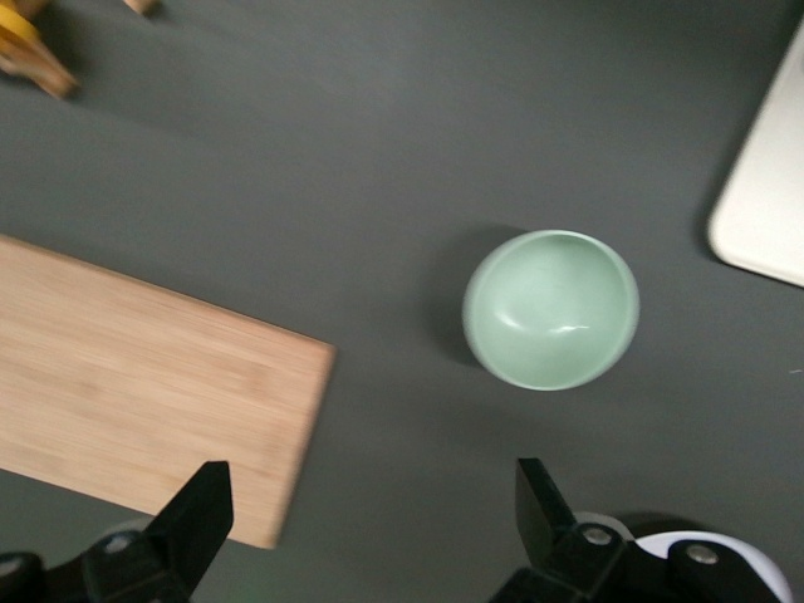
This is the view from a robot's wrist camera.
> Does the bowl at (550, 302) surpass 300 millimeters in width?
No
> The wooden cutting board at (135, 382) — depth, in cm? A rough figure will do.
About 47 centimeters
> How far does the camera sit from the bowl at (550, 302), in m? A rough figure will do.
About 0.44 meters
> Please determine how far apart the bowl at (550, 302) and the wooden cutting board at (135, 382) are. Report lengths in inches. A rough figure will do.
About 16 inches
